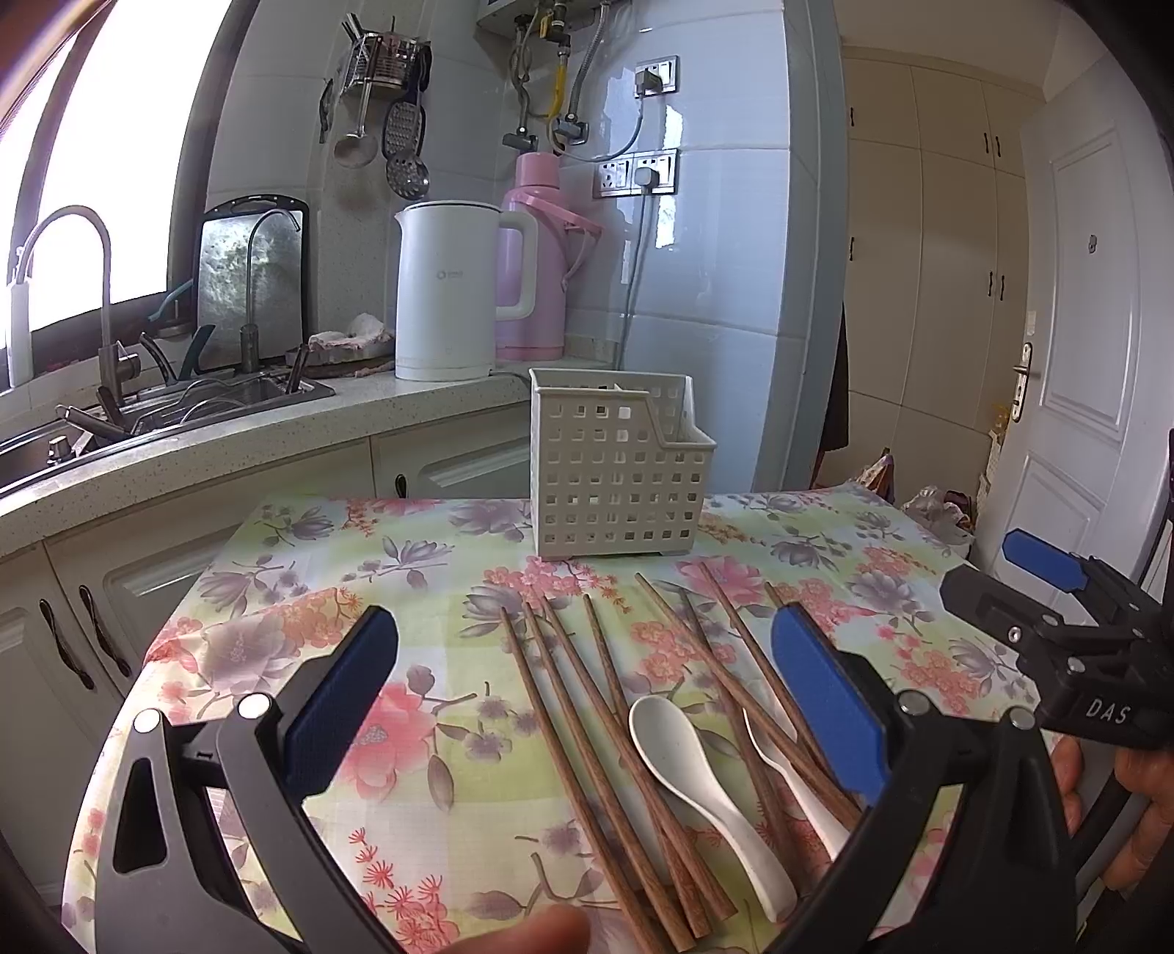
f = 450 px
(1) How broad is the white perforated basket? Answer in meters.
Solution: 0.146 m
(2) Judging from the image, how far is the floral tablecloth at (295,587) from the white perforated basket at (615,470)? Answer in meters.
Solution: 0.278 m
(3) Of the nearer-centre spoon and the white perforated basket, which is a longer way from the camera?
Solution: the white perforated basket
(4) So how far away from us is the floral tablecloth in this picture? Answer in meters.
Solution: 0.304 m
